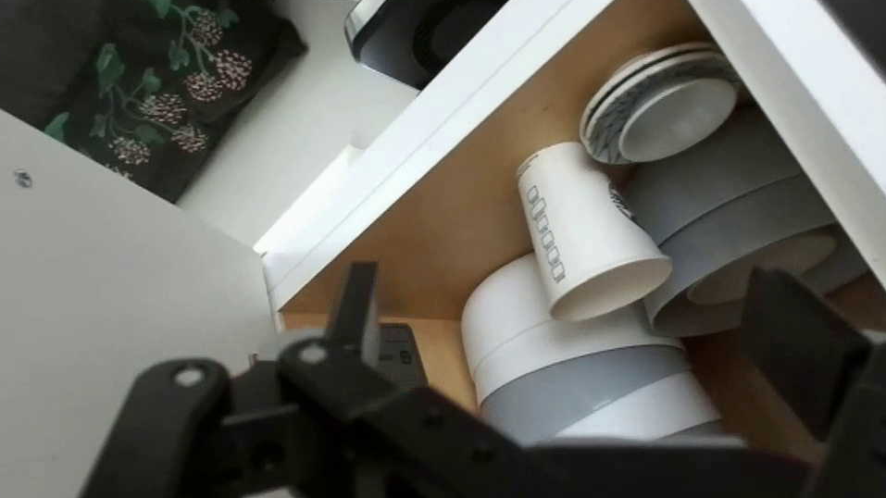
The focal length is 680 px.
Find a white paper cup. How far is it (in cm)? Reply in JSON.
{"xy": [604, 265], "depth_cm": 37.4}
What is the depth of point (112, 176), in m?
0.399
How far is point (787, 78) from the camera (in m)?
0.246
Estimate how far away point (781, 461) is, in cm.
9.4
